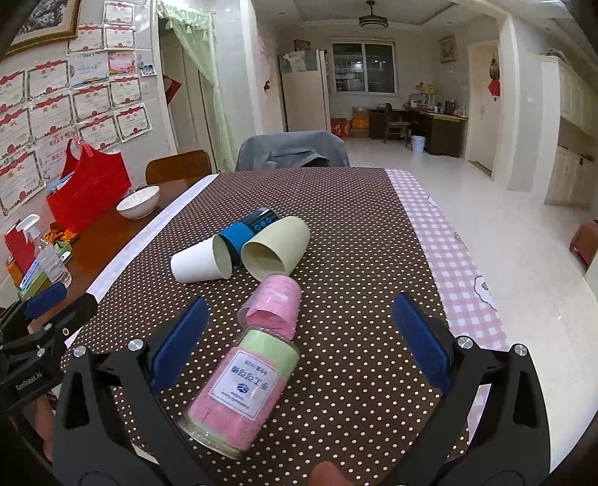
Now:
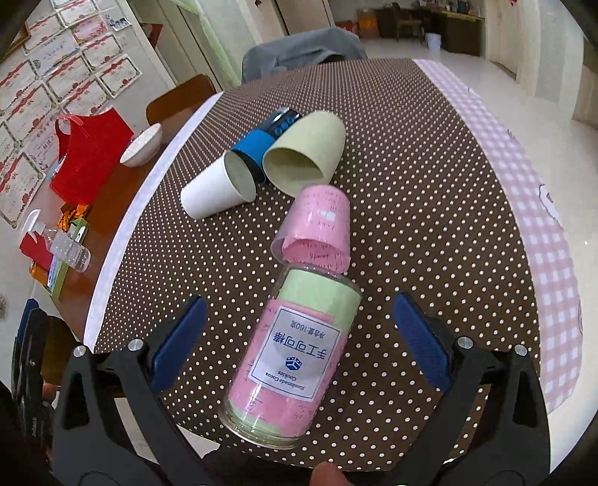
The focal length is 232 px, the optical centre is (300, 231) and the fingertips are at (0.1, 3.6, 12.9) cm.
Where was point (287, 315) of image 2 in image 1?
[243, 356]
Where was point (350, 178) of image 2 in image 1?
[307, 273]
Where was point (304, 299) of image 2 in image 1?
[257, 348]
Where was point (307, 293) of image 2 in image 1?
[259, 345]
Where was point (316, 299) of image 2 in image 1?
[266, 349]
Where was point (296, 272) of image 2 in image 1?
[254, 331]
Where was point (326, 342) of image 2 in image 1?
[268, 378]
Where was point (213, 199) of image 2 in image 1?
[197, 269]
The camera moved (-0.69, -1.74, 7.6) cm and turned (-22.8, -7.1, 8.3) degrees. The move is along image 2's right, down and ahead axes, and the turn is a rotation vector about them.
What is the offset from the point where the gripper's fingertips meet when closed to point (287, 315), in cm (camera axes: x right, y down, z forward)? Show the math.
In image 1: (243, 356)
Lens distortion: too large to triangulate
Estimated depth: about 14.4 cm
Right of the camera: about -0.8 cm
Down from the camera: about 5.5 cm
Offset = (right, down, depth) - fingertips = (-0.8, 5.5, 14.4) - (0.1, 3.6, 12.9) = (-0.9, 1.9, 1.5) cm
Is that point where the fingertips would close? no
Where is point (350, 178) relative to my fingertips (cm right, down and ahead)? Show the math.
In image 1: (307, 273)
Lens distortion: too large to triangulate
Estimated depth: about 28.2 cm
Right of the camera: about 6.3 cm
Down from the camera: about -6.7 cm
Offset = (right, down, depth) - fingertips = (6.3, -6.7, 28.2) - (0.1, 3.6, 12.9) = (6.2, -10.3, 15.3) cm
Is that point where the fingertips would close? no
